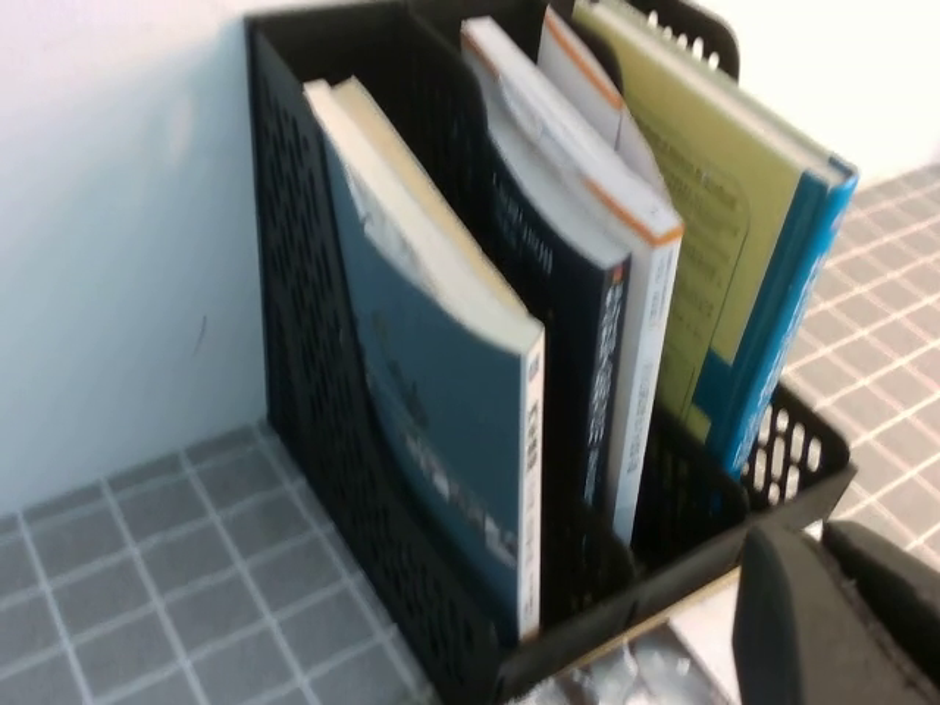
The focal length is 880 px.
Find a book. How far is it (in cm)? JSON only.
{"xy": [451, 345], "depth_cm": 32.5}
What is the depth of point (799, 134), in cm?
40.5
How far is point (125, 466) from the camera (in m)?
0.576
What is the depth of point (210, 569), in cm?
53.1
